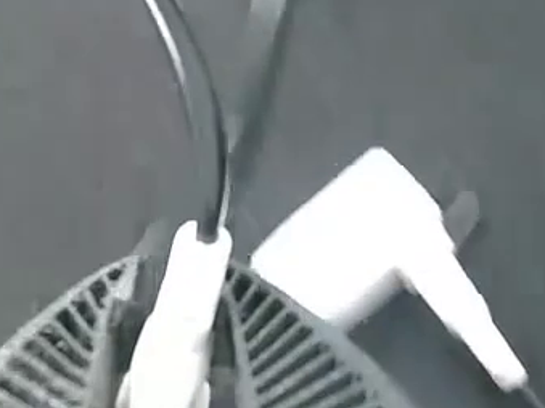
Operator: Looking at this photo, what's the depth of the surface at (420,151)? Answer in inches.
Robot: 9.0
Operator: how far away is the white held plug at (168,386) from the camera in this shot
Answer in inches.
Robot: 4.3
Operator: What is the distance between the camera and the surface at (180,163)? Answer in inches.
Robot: 9.3
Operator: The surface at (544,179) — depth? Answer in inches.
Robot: 8.7
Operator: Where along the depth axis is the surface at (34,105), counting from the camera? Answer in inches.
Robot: 9.8
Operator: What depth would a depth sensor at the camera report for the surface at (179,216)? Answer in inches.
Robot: 9.0
